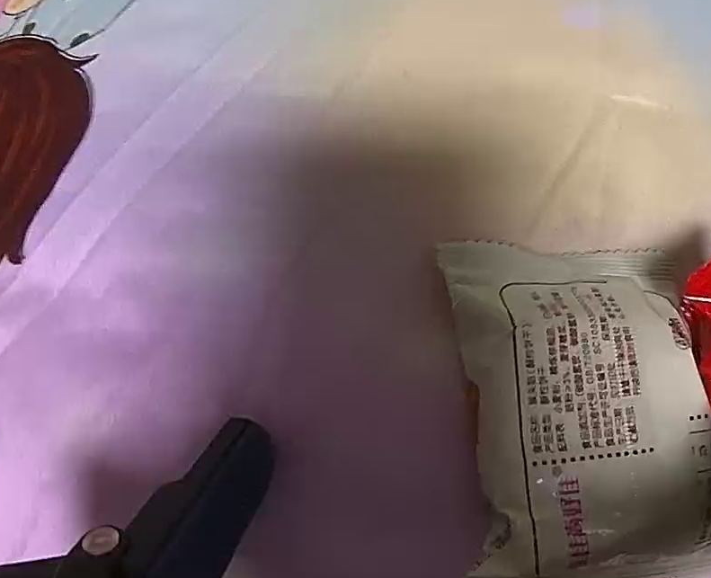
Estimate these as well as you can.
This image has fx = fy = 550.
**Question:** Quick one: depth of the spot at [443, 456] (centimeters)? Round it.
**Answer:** It's about 12cm away.

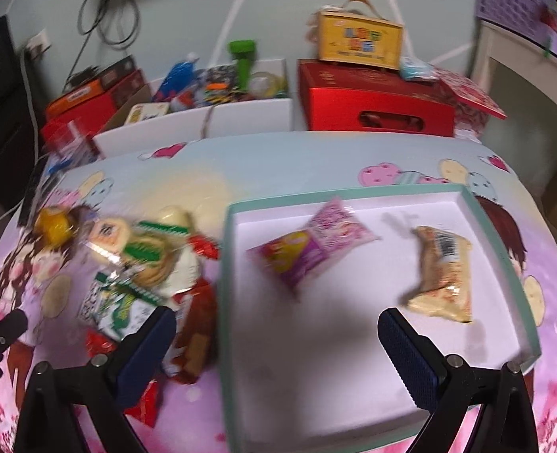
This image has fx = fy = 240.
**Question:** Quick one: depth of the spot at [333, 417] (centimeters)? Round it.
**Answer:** It's about 14cm away.

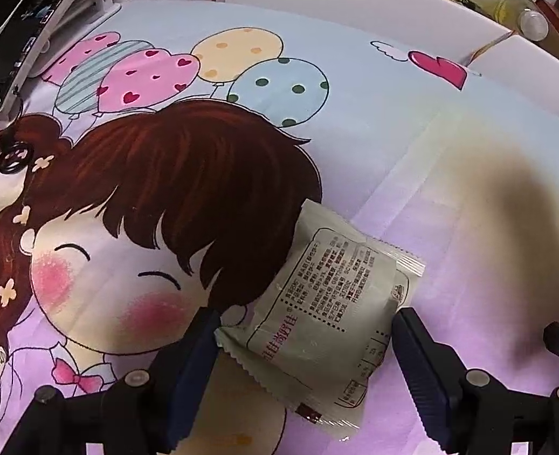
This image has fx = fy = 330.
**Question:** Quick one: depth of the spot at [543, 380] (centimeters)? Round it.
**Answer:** It's about 13cm away.

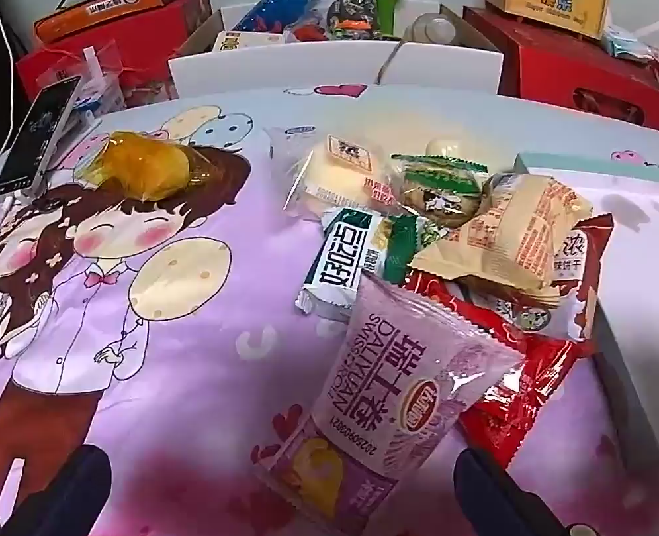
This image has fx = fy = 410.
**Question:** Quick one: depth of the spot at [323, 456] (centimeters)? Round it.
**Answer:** It's about 14cm away.

